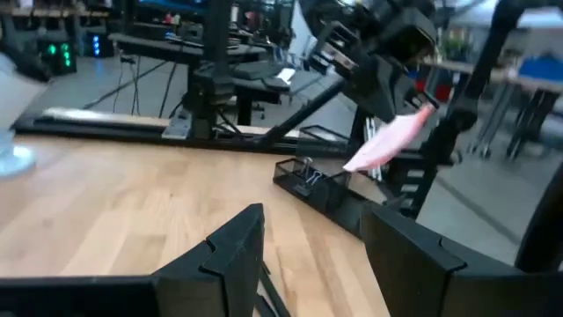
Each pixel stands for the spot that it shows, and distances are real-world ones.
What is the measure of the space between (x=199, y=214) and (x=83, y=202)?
0.528 feet

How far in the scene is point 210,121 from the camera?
0.623 meters

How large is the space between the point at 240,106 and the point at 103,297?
1.654 m

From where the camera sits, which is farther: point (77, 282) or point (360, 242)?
point (360, 242)

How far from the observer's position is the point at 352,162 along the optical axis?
0.288 metres

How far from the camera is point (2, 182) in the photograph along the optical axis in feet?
1.348

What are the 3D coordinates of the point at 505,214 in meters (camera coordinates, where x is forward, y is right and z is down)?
(2.305, 1.813, 0.433)

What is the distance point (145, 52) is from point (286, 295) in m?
1.149

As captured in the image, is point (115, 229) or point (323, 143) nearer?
point (115, 229)

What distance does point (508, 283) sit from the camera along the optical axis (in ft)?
0.144

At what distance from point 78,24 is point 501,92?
570.7 centimetres

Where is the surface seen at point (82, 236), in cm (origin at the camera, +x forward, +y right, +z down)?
(34.1, -24.4, 9.1)

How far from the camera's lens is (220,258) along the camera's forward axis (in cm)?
6.5

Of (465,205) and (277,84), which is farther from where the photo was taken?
(465,205)

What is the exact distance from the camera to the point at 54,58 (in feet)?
12.569

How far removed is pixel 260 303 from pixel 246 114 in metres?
1.416

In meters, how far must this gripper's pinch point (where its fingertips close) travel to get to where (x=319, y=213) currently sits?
0.367

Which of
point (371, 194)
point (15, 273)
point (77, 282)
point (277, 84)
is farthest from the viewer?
point (277, 84)

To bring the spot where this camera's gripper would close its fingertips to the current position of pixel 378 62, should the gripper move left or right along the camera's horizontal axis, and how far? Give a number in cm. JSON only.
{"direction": "right", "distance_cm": 9.6}

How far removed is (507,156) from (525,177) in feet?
2.173

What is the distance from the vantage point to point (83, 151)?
21.01 inches

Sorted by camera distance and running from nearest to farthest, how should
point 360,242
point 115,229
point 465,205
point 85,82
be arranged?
point 115,229
point 360,242
point 465,205
point 85,82

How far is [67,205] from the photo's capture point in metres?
0.388

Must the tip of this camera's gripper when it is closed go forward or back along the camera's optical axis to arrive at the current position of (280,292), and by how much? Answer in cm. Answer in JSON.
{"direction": "forward", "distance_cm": 20.3}

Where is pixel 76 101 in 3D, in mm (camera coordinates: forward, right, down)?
(3126, -2293, -662)

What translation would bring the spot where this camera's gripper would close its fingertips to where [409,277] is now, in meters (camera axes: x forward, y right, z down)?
(-0.037, 0.022, 0.011)

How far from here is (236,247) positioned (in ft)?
0.230
